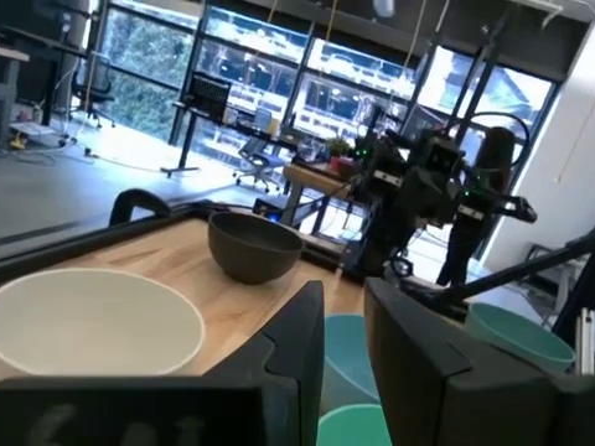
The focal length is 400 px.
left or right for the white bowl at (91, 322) Left
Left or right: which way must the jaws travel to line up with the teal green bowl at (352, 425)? Right
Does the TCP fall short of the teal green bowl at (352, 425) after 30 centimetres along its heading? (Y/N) N
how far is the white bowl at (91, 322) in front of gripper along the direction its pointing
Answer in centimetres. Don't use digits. Twenty-one centimetres
